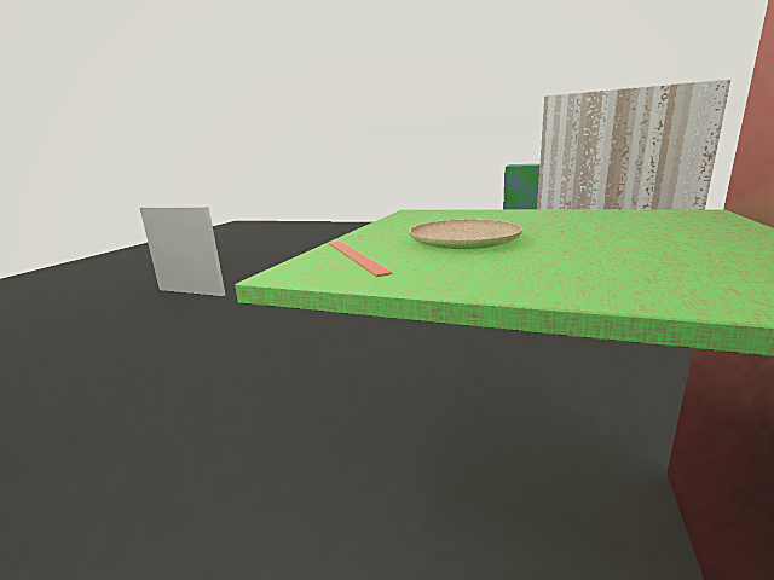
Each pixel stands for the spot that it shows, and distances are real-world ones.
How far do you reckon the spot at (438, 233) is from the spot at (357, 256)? 8.2 inches
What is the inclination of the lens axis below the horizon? 19 degrees
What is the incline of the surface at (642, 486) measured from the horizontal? 0 degrees
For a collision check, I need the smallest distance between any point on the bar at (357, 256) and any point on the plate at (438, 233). 3.8 inches
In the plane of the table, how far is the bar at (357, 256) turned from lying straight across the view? 67 degrees
